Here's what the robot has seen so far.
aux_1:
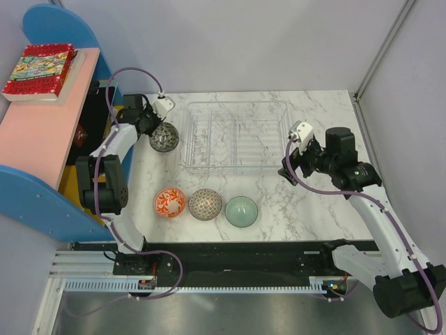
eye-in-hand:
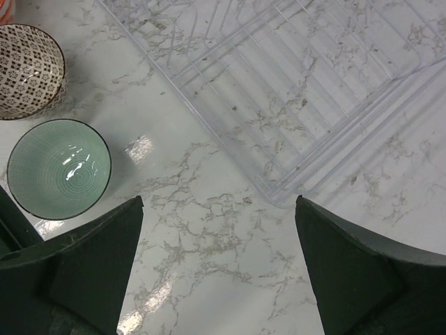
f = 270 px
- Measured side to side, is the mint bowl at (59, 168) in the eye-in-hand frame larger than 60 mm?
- yes
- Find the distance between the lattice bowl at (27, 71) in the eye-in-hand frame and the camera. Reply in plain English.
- The distance between the lens and the lattice bowl at (27, 71) in the eye-in-hand frame is 355 mm.
